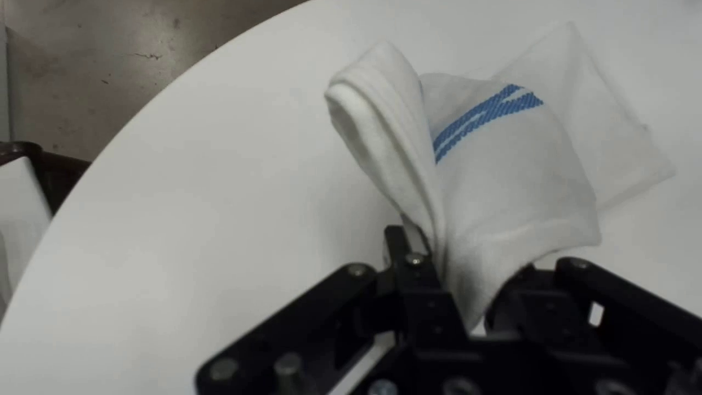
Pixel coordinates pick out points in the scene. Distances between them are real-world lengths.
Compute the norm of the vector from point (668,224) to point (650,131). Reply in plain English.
Measured point to point, point (668,224) and point (650,131) are 7.6 cm apart.

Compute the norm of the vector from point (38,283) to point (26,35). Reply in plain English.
Measured point to point, point (38,283) and point (26,35) are 135.4 cm apart.

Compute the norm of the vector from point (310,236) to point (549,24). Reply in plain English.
Measured point to point, point (310,236) and point (549,24) are 27.9 cm apart.

